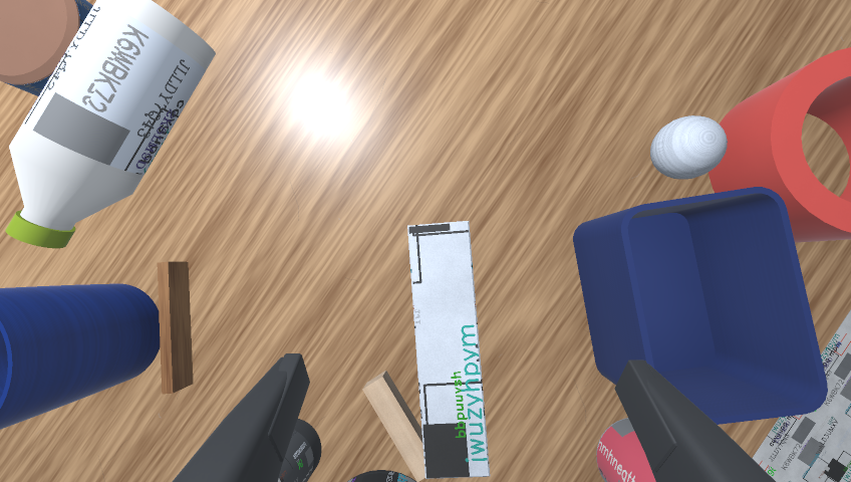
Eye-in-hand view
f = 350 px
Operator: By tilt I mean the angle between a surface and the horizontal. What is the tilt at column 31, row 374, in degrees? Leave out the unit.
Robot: 90
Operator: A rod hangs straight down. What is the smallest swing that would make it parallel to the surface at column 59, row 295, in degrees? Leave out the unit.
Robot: 1
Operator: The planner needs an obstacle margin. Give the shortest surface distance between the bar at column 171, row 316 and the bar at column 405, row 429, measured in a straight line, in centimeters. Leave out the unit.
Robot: 13.1
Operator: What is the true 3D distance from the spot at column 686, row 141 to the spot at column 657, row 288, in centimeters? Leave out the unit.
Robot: 9.7
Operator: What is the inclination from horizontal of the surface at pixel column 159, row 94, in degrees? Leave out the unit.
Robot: 77
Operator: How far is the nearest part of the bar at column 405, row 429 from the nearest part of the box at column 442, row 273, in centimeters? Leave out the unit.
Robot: 0.5
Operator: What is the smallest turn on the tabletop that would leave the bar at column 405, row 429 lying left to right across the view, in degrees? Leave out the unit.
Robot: 57
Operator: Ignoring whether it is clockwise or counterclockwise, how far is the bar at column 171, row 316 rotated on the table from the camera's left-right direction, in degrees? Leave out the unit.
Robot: 85
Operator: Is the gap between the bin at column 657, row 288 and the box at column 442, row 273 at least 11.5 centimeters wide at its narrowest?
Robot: Nope
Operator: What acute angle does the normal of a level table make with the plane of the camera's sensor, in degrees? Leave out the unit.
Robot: 85
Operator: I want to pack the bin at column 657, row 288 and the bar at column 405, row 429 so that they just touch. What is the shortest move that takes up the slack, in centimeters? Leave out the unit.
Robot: 12.6
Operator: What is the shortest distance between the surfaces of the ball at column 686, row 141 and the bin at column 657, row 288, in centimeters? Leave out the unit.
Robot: 1.6
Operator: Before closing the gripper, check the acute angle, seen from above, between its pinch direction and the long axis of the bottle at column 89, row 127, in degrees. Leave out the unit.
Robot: 61
